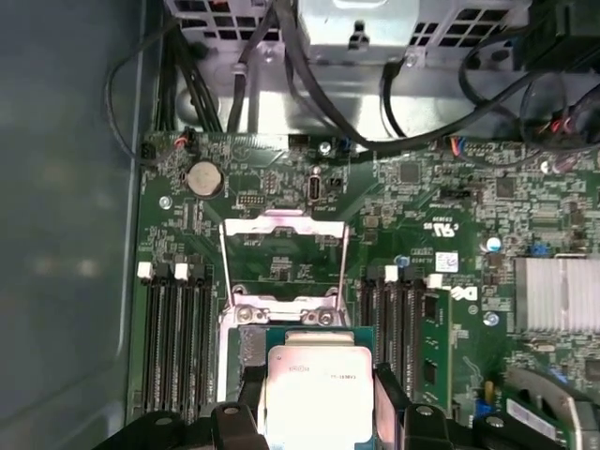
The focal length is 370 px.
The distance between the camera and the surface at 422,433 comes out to 9.3 cm.
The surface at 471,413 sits 21.2 cm from the camera.
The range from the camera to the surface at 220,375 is 21.3 cm.
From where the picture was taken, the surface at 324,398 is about 14.6 cm away.
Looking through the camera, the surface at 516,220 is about 22.2 cm away.
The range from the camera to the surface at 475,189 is 22.4 cm.
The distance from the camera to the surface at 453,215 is 22.3 cm.
